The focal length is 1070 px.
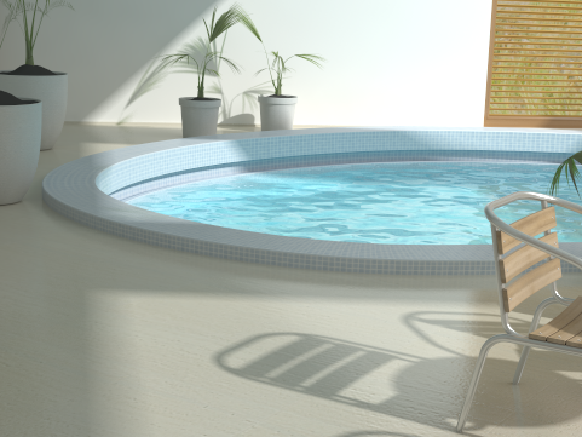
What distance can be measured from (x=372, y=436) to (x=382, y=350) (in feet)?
2.84

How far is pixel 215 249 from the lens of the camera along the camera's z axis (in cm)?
566

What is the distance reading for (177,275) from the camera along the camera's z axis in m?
5.28

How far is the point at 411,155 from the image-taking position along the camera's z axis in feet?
36.6

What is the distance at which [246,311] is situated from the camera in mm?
4712

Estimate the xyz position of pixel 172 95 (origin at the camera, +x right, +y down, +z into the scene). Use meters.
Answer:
(-1.24, -1.29, 11.25)

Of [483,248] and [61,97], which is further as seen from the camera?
[61,97]

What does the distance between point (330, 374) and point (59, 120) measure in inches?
228

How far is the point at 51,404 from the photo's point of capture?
3.58 meters

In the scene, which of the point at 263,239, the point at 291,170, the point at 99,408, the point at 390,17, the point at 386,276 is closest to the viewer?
the point at 99,408

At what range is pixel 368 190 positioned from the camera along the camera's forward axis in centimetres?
933

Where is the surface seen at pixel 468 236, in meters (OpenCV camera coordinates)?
(1.27, 0.13, 7.62)

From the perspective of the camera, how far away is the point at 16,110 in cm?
662

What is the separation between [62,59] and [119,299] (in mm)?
6625

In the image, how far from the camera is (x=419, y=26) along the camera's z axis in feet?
38.1

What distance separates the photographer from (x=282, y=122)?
10917 millimetres

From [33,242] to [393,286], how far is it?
201 centimetres

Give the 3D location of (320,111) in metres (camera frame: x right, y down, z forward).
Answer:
(0.32, -1.15, 11.59)

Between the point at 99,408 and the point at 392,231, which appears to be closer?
the point at 99,408

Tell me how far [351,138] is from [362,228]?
3047 millimetres

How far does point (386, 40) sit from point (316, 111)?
1084 mm

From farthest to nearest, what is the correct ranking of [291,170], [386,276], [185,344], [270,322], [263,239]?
[291,170], [263,239], [386,276], [270,322], [185,344]

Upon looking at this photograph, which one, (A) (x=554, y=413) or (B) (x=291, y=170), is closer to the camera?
(A) (x=554, y=413)
